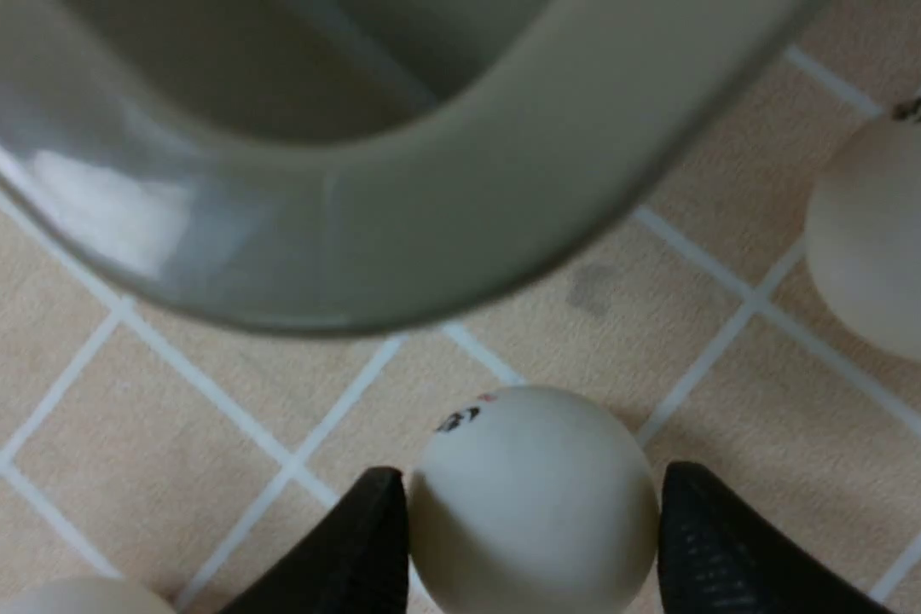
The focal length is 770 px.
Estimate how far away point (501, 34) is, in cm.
15.0
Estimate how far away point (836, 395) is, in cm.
14.0
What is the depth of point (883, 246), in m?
0.11
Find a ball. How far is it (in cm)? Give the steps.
Position in the image: (534, 495)
Edge pixels: (410, 500), (657, 500)
Apparent size = 657 − 410 = 247 px
Real size ≈ 3.6 cm
Depth = focal length × real size / apparent size = 770 × 3.6 / 247 = 11.2 cm
